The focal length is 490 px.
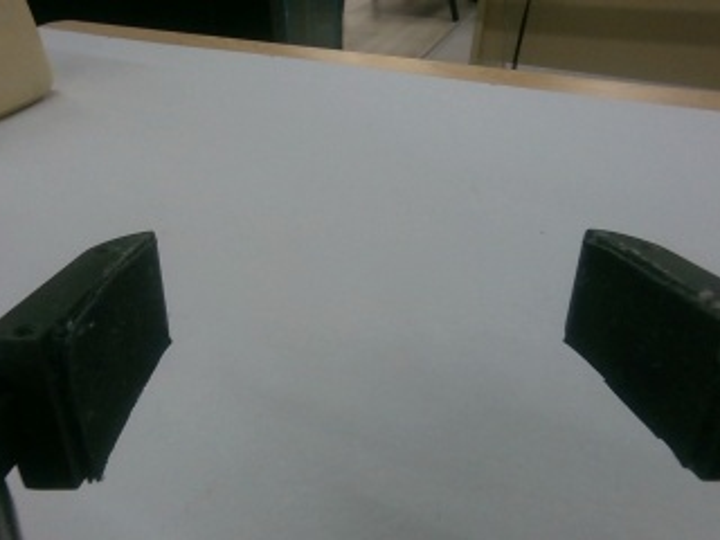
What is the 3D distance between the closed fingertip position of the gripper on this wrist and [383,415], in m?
0.067

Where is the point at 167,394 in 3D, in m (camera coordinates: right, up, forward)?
(-0.068, -0.044, 0.169)

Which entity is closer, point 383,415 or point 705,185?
point 383,415

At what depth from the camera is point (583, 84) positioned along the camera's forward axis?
444 mm

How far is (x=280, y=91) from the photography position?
388mm

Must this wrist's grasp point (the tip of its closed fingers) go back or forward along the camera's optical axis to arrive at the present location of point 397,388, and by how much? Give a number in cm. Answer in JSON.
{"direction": "forward", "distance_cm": 6.0}

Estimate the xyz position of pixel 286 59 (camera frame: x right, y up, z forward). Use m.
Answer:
(-0.068, 0.193, 0.444)

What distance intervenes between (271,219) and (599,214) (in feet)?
0.549

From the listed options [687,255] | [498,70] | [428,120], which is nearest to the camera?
[687,255]

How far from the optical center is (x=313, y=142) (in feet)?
1.041

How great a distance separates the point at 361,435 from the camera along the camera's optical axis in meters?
0.159

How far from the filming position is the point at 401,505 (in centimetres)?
14.1

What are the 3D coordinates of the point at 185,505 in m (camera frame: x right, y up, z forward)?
(-0.051, -0.069, 0.140)

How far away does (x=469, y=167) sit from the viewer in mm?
292

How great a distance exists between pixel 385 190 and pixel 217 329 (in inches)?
5.02

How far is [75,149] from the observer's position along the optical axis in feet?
1.022

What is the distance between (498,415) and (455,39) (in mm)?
3084

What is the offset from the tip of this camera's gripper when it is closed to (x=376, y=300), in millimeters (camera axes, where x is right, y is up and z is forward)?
(4, -6, 94)

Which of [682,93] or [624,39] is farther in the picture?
[624,39]

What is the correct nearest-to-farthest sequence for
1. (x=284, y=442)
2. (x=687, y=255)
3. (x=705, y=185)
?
1. (x=284, y=442)
2. (x=687, y=255)
3. (x=705, y=185)

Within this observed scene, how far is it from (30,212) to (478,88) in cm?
32.2

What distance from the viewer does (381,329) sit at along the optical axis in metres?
0.193

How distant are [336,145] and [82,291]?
0.844ft

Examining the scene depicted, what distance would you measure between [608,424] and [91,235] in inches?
9.47

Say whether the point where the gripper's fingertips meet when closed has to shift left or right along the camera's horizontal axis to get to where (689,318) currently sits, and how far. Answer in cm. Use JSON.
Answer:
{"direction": "right", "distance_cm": 4.6}

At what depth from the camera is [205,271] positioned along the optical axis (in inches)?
8.69
